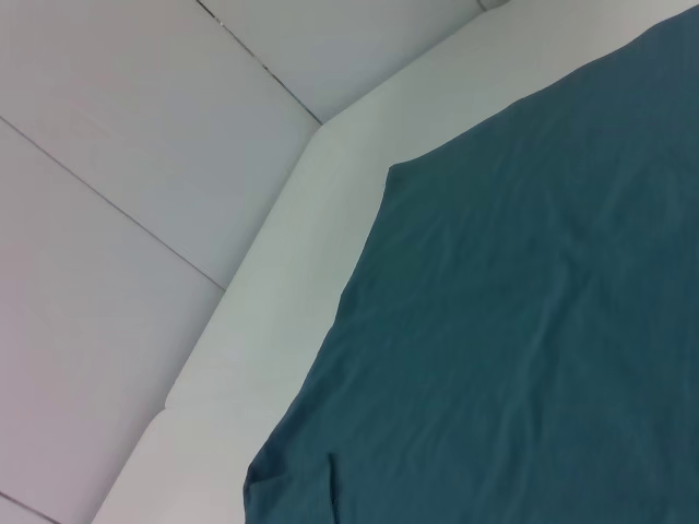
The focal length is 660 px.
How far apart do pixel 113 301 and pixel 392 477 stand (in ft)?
1.912

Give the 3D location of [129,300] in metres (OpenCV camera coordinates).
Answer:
(-0.313, 0.050, 0.919)

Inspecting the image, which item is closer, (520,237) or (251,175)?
(520,237)

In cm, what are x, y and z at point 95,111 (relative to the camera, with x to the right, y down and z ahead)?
(-36.7, -21.5, 94.1)

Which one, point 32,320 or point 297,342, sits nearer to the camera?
point 297,342

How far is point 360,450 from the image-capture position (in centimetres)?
49.4

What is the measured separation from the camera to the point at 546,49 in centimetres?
70.4

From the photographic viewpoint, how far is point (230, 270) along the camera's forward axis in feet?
3.391

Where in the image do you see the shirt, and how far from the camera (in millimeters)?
(523,328), 448 millimeters

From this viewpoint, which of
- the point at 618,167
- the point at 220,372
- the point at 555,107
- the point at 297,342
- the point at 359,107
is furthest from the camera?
the point at 359,107

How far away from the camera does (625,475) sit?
0.326 metres

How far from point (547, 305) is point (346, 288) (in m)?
0.276

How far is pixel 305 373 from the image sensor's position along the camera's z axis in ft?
2.122

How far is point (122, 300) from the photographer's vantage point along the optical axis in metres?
0.913

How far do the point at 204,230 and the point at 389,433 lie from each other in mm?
619

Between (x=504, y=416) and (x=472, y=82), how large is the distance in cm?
50.0

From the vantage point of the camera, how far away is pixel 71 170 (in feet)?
2.962

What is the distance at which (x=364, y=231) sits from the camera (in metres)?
0.755
